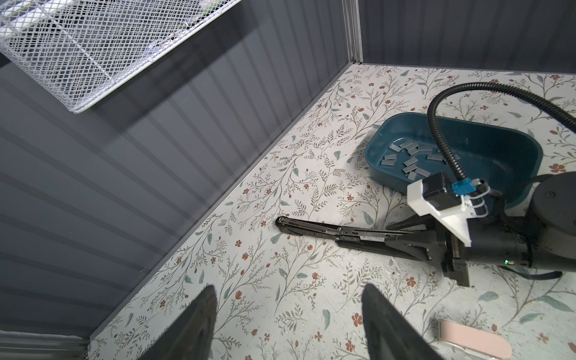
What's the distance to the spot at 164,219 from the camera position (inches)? Roughly 21.5 inches from the viewpoint.
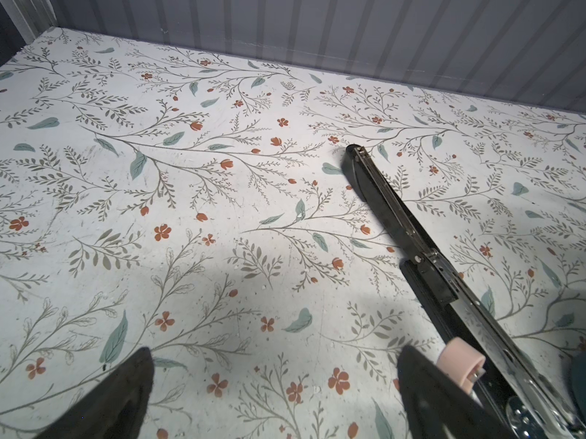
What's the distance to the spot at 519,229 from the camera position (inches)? Roughly 12.5 inches from the viewpoint.
